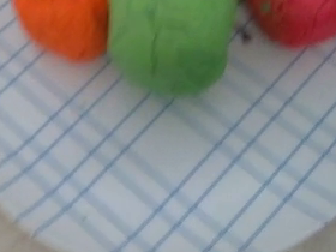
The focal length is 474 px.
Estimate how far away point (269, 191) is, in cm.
24.0
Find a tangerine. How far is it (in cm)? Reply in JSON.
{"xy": [65, 1], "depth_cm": 23.7}
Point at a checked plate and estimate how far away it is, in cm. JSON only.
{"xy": [203, 205], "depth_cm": 24.2}
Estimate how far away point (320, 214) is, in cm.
22.9
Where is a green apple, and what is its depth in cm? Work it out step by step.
Position in the image: (173, 19)
Edge pixels: (109, 25), (234, 25)
Size in pixels = 234 - 109 = 125 px
Real size: about 5.8 cm
Depth = focal length * real size / size in pixels = 474 * 5.8 / 125 = 22.0 cm
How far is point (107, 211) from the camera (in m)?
0.25
